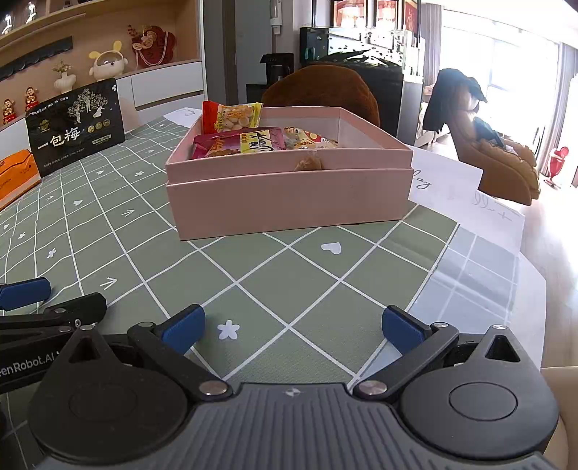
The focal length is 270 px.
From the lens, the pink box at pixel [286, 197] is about 203 millimetres away.
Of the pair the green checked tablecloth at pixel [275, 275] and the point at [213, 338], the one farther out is the green checked tablecloth at pixel [275, 275].
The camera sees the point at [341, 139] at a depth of 354 millimetres.
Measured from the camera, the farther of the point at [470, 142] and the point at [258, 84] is the point at [258, 84].
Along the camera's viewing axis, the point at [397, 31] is 1438 millimetres out.
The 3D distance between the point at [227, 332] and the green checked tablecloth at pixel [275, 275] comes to 54 millimetres.
